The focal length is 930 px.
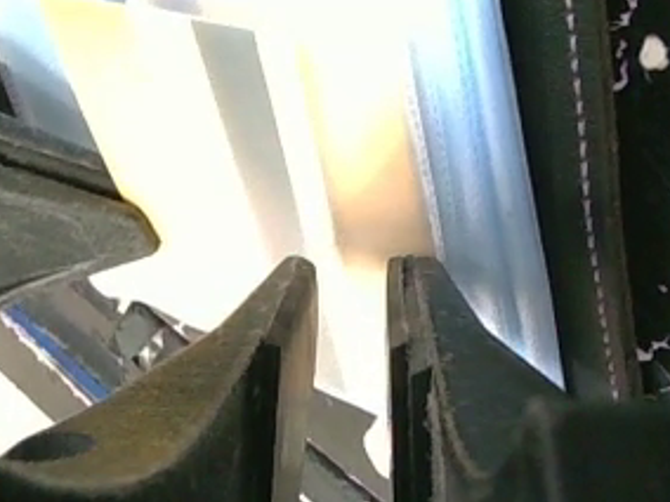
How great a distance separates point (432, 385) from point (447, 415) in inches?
0.46

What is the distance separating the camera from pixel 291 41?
5.27 inches

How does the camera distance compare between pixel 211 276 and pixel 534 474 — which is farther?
pixel 211 276

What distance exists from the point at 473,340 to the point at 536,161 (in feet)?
0.100

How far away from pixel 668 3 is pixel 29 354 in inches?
11.45

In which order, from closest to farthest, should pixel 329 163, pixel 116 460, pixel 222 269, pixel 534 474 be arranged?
pixel 534 474, pixel 116 460, pixel 329 163, pixel 222 269

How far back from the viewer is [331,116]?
0.454 ft

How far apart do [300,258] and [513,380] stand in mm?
71

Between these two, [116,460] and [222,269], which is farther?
[222,269]

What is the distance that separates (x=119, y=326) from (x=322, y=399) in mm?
90

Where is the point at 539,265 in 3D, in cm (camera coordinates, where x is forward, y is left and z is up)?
(13.3, -2.9, -0.2)

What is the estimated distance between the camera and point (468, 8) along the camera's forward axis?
113 mm

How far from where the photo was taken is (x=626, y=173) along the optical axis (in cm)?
12.7

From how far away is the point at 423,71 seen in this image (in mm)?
122

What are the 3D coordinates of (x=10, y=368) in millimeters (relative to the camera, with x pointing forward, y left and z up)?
(377, 126, -45)

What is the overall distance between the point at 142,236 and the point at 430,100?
0.085 meters

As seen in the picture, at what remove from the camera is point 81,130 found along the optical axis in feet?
0.649

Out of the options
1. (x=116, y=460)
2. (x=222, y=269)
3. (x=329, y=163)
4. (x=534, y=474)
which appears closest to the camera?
(x=534, y=474)

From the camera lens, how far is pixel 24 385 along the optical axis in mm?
376

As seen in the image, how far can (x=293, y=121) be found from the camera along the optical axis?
0.144m

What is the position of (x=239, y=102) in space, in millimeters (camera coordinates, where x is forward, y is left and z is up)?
(149, 15, 24)

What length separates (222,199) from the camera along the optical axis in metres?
0.170
